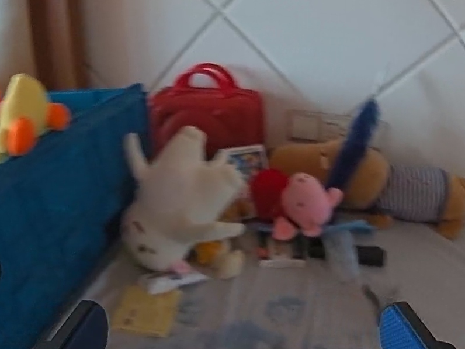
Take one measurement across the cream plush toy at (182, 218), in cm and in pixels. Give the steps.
Actual size ≈ 25.5 cm
Edge pixels: (182, 127), (182, 270)
Size in the image = 270 - 127 = 143 px
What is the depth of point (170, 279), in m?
0.60
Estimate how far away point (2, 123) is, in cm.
39.8
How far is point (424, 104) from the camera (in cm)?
81.1
